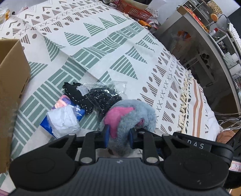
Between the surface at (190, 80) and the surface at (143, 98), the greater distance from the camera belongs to the surface at (190, 80).
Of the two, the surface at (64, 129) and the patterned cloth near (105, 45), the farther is the patterned cloth near (105, 45).
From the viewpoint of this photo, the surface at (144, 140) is 8.7 cm away.
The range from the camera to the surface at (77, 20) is 28.7 cm.
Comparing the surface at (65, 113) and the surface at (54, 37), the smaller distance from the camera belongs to the surface at (65, 113).
